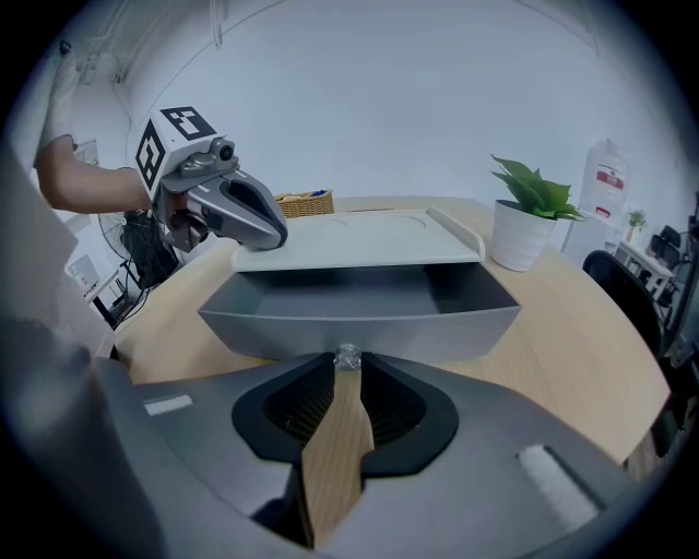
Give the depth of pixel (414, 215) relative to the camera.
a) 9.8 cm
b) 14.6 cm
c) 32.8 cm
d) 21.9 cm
d

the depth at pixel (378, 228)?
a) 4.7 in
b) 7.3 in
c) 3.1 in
b

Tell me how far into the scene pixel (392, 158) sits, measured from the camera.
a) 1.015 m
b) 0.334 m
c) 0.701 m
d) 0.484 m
c

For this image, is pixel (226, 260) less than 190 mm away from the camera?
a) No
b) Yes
a

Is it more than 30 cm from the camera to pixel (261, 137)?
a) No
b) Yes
b

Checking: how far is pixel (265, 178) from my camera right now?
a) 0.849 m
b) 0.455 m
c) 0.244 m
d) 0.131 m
a

